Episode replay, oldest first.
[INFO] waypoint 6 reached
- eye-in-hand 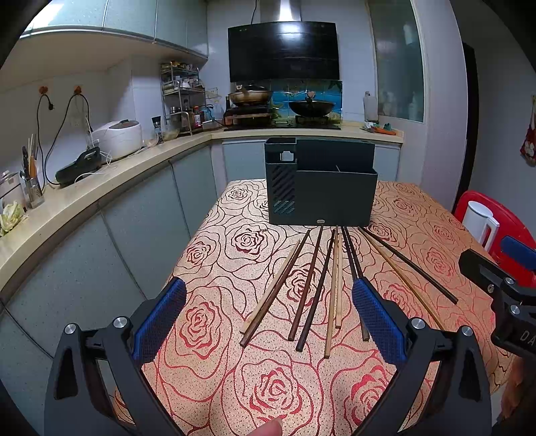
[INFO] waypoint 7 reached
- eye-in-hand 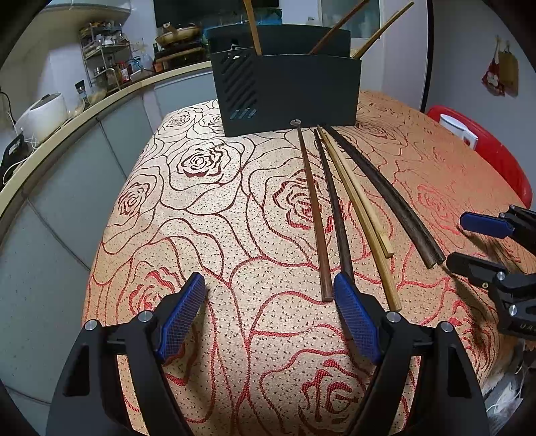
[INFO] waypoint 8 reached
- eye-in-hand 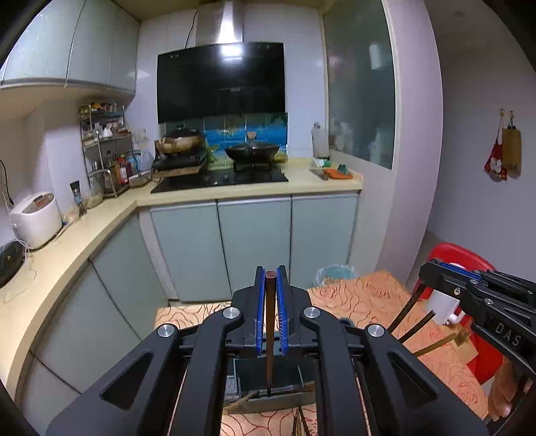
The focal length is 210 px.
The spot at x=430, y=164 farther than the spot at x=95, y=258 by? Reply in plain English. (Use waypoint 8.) The spot at x=430, y=164 sits 0.156 m further back.
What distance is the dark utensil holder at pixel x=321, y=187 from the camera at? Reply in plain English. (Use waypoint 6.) 0.365 m, roughly.
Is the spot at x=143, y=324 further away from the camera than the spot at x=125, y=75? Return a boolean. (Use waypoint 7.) false
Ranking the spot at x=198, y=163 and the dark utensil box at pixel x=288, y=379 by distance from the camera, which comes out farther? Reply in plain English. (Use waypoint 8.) I'd go with the spot at x=198, y=163.
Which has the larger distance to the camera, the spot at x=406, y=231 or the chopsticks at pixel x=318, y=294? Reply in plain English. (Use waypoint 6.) That's the spot at x=406, y=231.
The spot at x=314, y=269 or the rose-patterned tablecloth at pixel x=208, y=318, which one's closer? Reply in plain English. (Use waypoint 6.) I'd say the rose-patterned tablecloth at pixel x=208, y=318.
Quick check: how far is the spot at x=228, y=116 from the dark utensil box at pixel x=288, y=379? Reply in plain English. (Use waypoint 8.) approx 1.458 m
